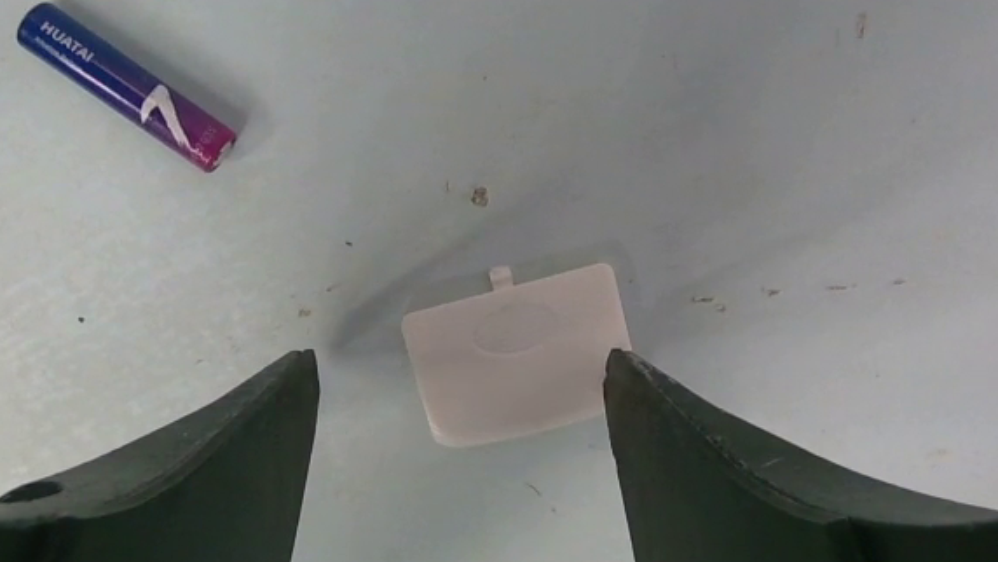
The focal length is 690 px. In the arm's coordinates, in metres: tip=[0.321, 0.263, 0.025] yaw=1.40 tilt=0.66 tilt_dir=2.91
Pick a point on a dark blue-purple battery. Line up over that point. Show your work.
Dark blue-purple battery: at (51, 35)
Spot straight below the gripper: (457, 347)
Gap right in the image ≈ -0.078 m
Gap up in the image ≈ 0.069 m
Image right, in the arm's axes = (cos(yaw), sin(yaw)) = (cos(1.40), sin(1.40)) = (0.170, 0.985)
Image up, in the arm's axes = (-sin(yaw), cos(yaw)) = (-0.985, 0.170)
Move = gap right * image right + gap up * image up = -0.078 * (0.170, 0.985) + 0.069 * (-0.985, 0.170) = (-0.081, -0.065) m
New position = tip + move = (0.321, 0.263) + (-0.081, -0.065) = (0.240, 0.198) m
Distance to move = sqrt((-0.081)^2 + (-0.065)^2) = 0.104 m
Lined up before the move (within 0.02 m)? 0.104 >= 0.02, so no
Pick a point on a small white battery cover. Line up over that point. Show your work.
Small white battery cover: at (510, 358)
Spot straight below the gripper: (457, 347)
Gap right in the image ≈ 0.012 m
Gap up in the image ≈ -0.003 m
Image right, in the arm's axes = (cos(yaw), sin(yaw)) = (cos(1.40), sin(1.40)) = (0.170, 0.985)
Image up, in the arm's axes = (-sin(yaw), cos(yaw)) = (-0.985, 0.170)
Move = gap right * image right + gap up * image up = 0.012 * (0.170, 0.985) + (-0.003) * (-0.985, 0.170) = (0.005, 0.011) m
New position = tip + move = (0.321, 0.263) + (0.005, 0.011) = (0.326, 0.274) m
Distance to move = sqrt(0.005^2 + 0.011^2) = 0.012 m
Lined up before the move (within 0.02 m)? 0.012 < 0.02, so yes
